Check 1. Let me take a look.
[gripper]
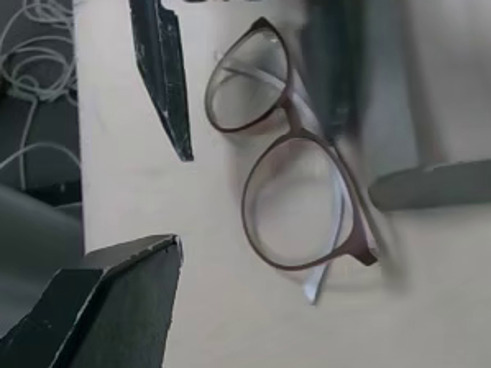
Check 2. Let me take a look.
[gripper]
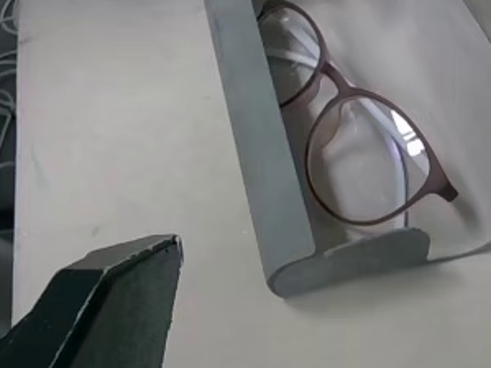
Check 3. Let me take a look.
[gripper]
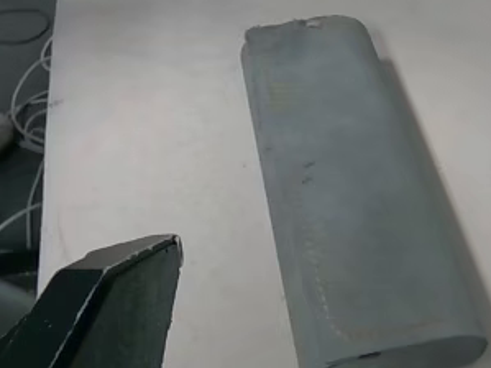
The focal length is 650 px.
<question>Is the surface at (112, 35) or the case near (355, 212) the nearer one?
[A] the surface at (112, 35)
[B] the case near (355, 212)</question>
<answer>B</answer>
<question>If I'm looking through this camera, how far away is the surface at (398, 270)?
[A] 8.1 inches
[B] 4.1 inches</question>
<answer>A</answer>
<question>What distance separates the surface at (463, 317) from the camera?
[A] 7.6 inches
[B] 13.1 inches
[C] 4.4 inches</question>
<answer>A</answer>
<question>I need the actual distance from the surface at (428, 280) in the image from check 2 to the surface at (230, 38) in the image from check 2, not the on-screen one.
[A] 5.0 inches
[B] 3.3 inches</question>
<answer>A</answer>
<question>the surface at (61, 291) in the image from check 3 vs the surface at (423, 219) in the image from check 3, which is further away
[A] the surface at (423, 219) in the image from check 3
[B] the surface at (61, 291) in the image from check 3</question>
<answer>A</answer>
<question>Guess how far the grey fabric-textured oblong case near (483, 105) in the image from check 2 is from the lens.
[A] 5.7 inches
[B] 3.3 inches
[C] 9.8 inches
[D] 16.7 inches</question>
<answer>C</answer>
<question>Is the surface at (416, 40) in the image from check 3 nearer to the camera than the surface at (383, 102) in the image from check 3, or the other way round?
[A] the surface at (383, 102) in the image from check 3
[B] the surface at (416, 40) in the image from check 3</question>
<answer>A</answer>
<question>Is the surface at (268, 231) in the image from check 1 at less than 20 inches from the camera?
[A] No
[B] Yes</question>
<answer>B</answer>
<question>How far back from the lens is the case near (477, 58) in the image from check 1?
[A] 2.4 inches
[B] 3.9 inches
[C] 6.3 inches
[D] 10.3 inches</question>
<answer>D</answer>
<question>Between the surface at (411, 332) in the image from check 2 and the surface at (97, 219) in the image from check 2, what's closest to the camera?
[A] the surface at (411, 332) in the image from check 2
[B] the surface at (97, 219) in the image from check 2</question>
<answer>A</answer>
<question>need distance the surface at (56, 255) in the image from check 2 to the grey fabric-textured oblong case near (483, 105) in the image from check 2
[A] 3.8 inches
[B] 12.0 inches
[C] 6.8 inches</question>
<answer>C</answer>
